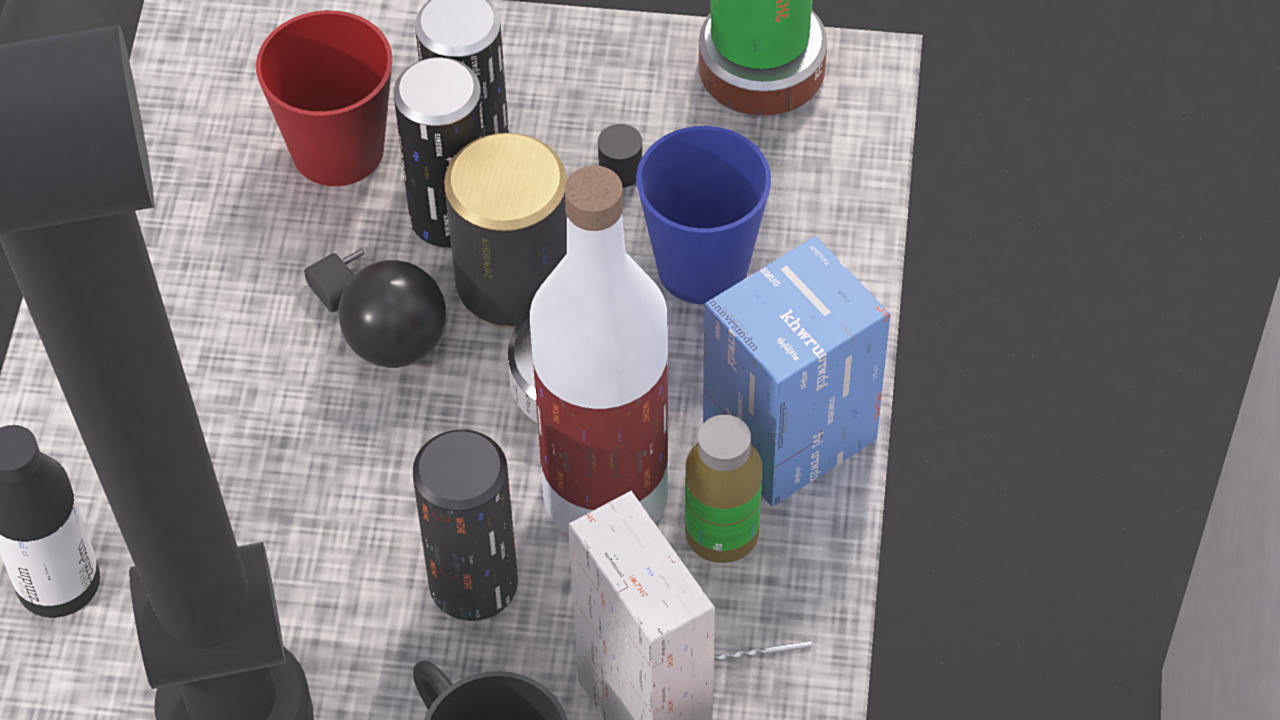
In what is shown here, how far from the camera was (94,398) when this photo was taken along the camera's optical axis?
117.8 cm

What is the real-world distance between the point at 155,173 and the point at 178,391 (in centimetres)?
67.6

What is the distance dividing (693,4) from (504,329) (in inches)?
53.70

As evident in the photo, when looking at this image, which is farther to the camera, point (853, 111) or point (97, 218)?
point (853, 111)

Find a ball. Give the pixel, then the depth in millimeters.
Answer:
(392,313), 1732 millimeters

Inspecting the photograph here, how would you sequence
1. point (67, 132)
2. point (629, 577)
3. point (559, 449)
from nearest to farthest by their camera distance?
point (67, 132) < point (629, 577) < point (559, 449)

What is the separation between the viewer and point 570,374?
5.126ft

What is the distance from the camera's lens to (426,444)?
5.230 feet

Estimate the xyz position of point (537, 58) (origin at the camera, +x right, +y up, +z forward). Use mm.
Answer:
(-69, 203, 1922)

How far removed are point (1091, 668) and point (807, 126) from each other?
92.9 centimetres

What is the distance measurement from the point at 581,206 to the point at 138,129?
0.49 meters

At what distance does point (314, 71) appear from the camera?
6.106 ft

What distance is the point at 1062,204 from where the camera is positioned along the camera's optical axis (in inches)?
115.98

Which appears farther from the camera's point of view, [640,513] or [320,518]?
[320,518]

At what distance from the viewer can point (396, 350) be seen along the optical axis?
1741 millimetres

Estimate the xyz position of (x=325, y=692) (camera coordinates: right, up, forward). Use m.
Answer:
(-0.183, -0.193, 1.656)

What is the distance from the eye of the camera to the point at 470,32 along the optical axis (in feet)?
5.77

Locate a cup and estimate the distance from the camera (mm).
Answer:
[328, 79], 1869 mm

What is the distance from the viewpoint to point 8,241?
41.27 inches
